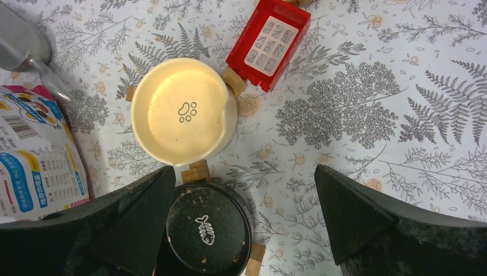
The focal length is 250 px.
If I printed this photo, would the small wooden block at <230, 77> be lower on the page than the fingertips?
No.

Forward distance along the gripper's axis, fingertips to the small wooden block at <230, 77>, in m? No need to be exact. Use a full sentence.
Projected onto the approach axis, the distance from the fingertips to the small wooden block at <230, 77> comes to 0.16 metres.

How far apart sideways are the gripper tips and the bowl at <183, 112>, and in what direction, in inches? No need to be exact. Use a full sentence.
Centering the tool tip on the bowl at <183, 112> calls for a sideways translation of 3 inches to the left.

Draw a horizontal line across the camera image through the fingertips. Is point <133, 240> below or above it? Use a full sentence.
Point <133, 240> appears below the fingertips in the camera image.

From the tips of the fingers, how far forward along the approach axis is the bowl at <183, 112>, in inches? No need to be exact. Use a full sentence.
Only counting the approach direction, the bowl at <183, 112> is forward of the fingertip plane by 6 inches.

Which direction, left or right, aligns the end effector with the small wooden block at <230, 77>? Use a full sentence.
Aligning the TCP with the small wooden block at <230, 77> requires a shift to the left.

